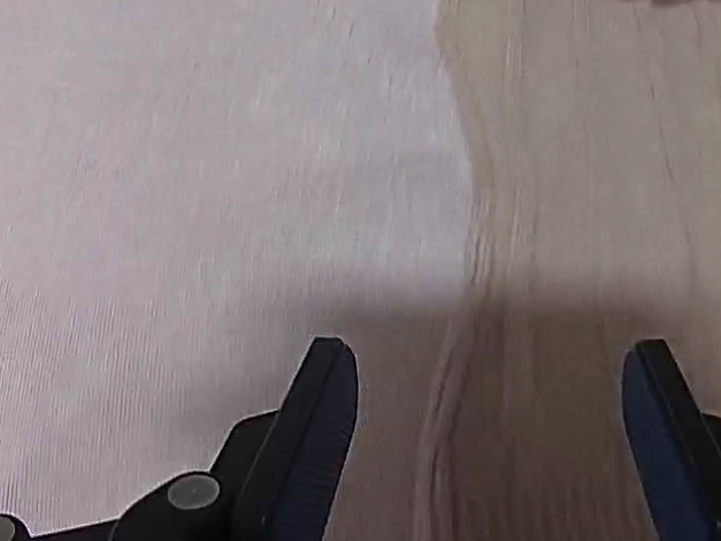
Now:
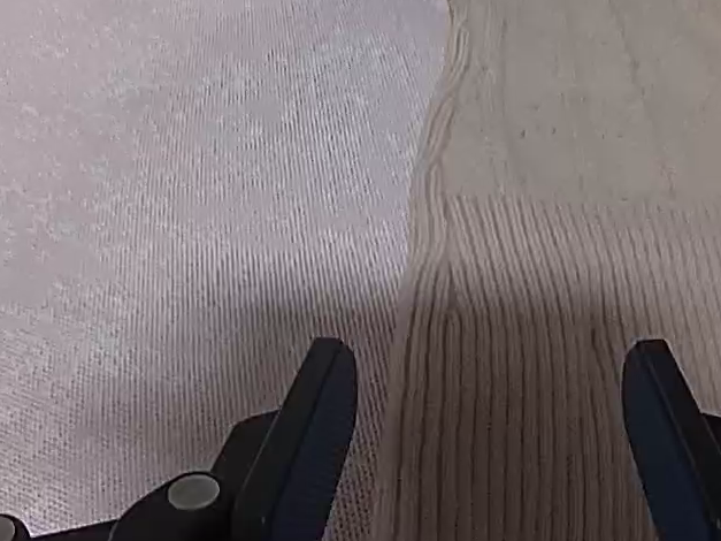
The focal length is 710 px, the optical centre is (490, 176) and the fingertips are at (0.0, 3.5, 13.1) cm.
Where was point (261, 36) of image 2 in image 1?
[247, 219]
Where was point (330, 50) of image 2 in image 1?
[328, 240]
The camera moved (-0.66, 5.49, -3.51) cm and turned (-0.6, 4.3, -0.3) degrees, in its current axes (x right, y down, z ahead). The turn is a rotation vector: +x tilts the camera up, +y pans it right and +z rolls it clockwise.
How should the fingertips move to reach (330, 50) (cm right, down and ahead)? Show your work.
Same point in image 1: (328, 240)
Lens distortion: small
With the camera's turn undone = (328, 240) rotated by (0.6, -4.3, 0.3) degrees = (271, 233)
Disparity in y = 233 − 50 = 183 px
Pixels from centre = 233 − 176 = 57 px
Depth = (focal length × move down − pixels from centre × move ahead) / disparity = (710 × 5.49 − 57 × (-3.51)) / 183 = (3897.9 − (-200.07)) / 183 = 4097.97 / 183 = 22.4 cm
Right of the camera ≈ -5.2 cm
Down from the camera ≈ -4.1 cm
From the fingertips = (right, down, depth) − fingertips = (-5.2, -4.1, 22.4) − (0.0, 3.5, 13.1) = (-5.2, -7.6, 9.3) cm
Between the fingers? no
